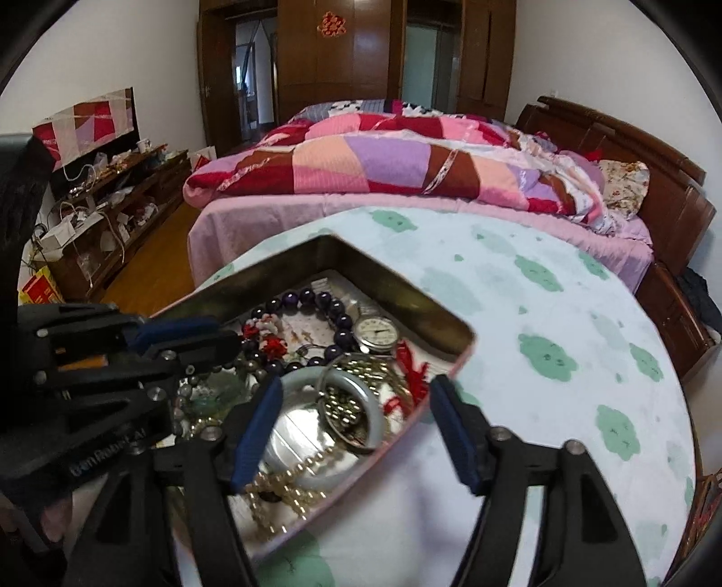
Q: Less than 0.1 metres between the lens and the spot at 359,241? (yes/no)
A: No.
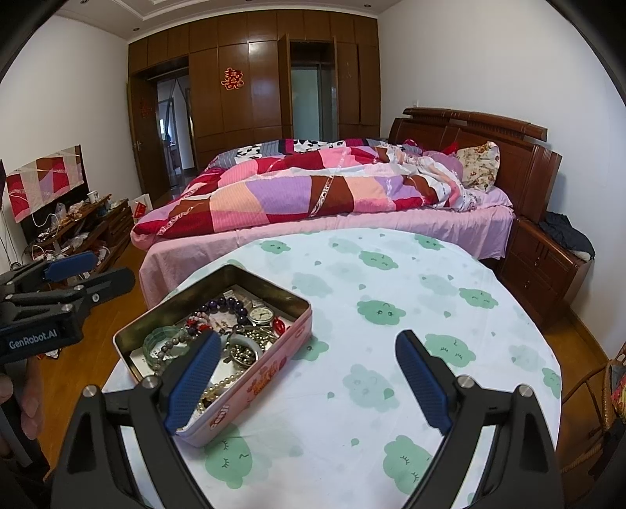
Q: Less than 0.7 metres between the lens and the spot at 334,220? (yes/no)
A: No.
